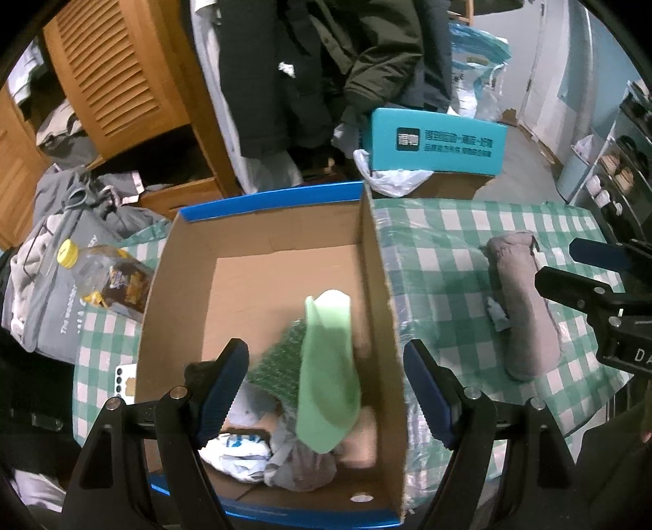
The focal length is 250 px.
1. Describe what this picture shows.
A black gripper reaches over an open cardboard box holding a few cloth-like items, on a table in a cluttered room with clothes, a wooden cabinet and a shoe rack.
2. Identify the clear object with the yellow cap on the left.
It is a plastic bottle.
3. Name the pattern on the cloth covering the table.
green and white checks
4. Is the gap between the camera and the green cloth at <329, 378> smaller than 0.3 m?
yes
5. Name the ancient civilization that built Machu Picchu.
The Inca civilization built Machu Picchu.
